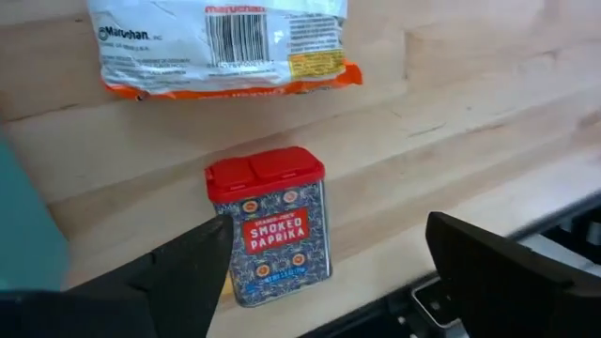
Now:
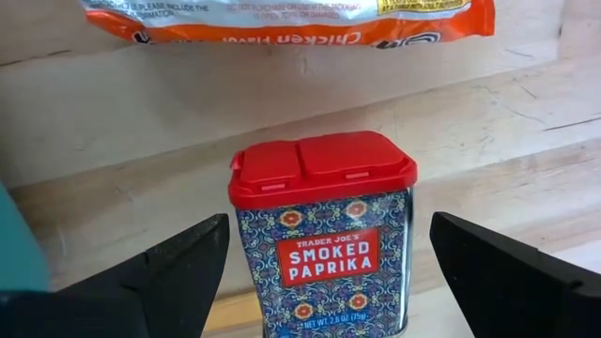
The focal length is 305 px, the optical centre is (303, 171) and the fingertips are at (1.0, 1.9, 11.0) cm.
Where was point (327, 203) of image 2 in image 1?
[272, 194]
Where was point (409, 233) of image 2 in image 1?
[325, 208]
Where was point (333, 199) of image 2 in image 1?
[276, 191]
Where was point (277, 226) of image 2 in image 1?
[241, 212]
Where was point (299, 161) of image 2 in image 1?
[251, 169]
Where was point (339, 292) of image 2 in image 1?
[285, 254]
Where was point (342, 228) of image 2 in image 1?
[283, 210]
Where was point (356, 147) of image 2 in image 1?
[286, 157]
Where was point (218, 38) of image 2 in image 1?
[195, 97]
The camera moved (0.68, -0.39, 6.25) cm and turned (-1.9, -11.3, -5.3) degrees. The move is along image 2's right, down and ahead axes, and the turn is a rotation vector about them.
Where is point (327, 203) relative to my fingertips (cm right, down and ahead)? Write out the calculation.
In image 1: (272, 194)
Lens distortion: small
Without the rotation = (272, 194) rotated by (1.9, 11.3, 5.3) degrees = (331, 184)
Disparity in y = 184 - 203 = -19 px
Pixels from centre = 184 - 171 = 13 px
Depth = (focal length · move down - pixels from centre · move ahead) / disparity = (305 · (-0.39) - 13 · 6.25) / (-19) = (-118.95 - 81.25) / (-19) = -200.2 / (-19) = 10.5 cm
Right of the camera = (x - centre x) · depth / focal length = (327 - 303) · 10.5 / 305 = 0.8 cm
Down from the camera = (y - centre y) · depth / focal length = (203 - 171) · 10.5 / 305 = 1.1 cm
From the fingertips = (right, down, depth) - fingertips = (0.8, 1.1, 10.5) - (1.0, 1.9, 11.0) = (-0.2, -0.8, -0.5) cm
Would closing now pinch that exact spot? yes
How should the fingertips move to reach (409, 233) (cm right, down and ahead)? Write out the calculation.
In image 1: (325, 208)
Lens distortion: small
Without the rotation = (325, 208) rotated by (1.9, 11.3, 5.3) degrees = (384, 204)
Disparity in y = 204 - 233 = -29 px
Pixels from centre = 204 - 171 = 33 px
Depth = (focal length · move down - pixels from centre · move ahead) / disparity = (305 · (-0.39) - 33 · 6.25) / (-29) = (-118.95 - 206.25) / (-29) = -325.2 / (-29) = 11.2 cm
Right of the camera = (x - centre x) · depth / focal length = (409 - 303) · 11.2 / 305 = 3.9 cm
Down from the camera = (y - centre y) · depth / focal length = (233 - 171) · 11.2 / 305 = 2.3 cm
From the fingertips = (right, down, depth) - fingertips = (3.9, 2.3, 11.2) - (1.0, 1.9, 11.0) = (2.9, 0.4, 0.2) cm
Would closing now pinch that exact spot? maybe
